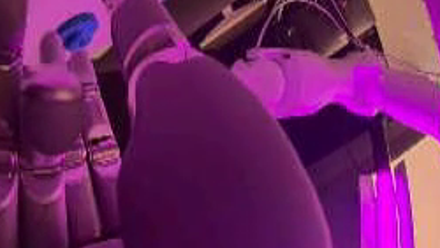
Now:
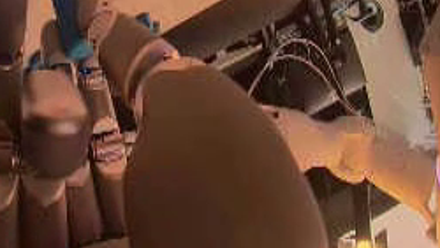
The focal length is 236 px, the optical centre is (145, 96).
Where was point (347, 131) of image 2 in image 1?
[359, 67]
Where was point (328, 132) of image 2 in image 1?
[340, 69]
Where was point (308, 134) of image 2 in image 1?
[321, 73]
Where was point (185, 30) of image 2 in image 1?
out of view
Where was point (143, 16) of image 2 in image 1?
out of view
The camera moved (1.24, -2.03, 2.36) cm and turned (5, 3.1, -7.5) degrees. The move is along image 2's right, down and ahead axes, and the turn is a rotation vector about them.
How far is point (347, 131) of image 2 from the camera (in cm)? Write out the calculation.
Same point in image 1: (359, 67)
Lens distortion: too large to triangulate
Estimated depth ≈ 41.4 cm
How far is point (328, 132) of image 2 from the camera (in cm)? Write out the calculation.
Same point in image 1: (340, 69)
Lens distortion: too large to triangulate
Estimated depth ≈ 42.1 cm
